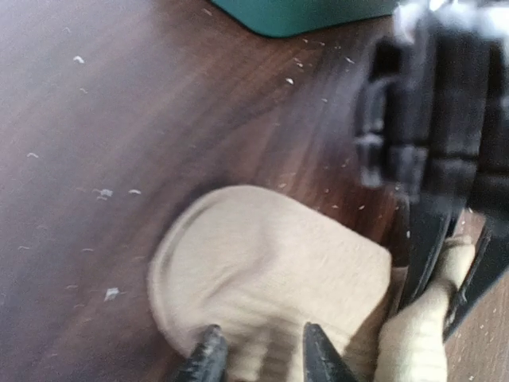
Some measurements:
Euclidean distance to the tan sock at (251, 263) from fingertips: 3.2 cm
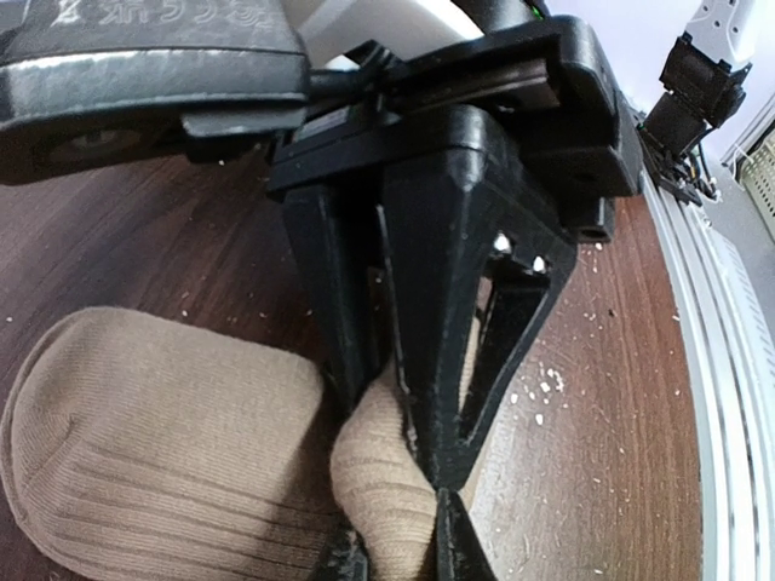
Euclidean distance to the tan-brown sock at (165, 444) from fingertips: 7.1 cm
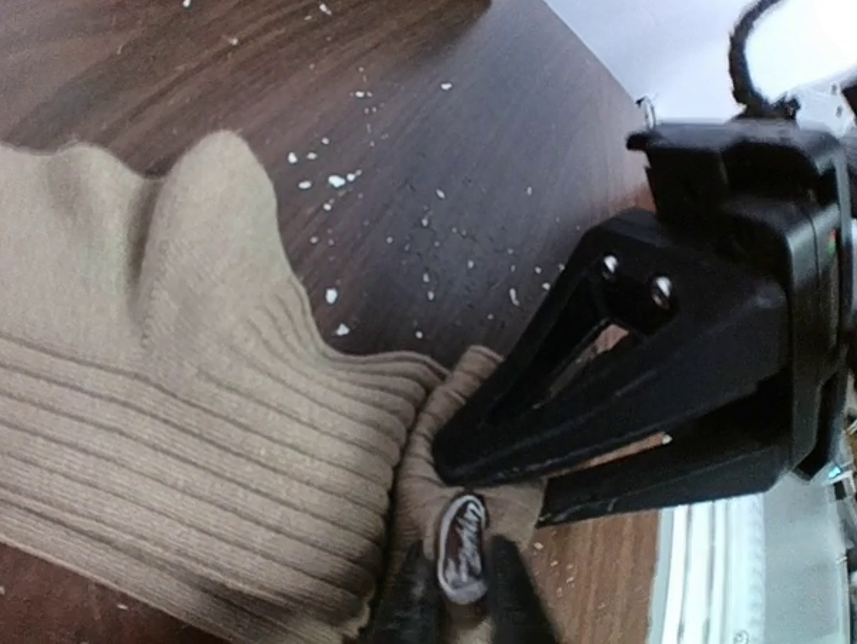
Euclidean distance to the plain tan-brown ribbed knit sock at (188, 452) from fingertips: 6.0 cm
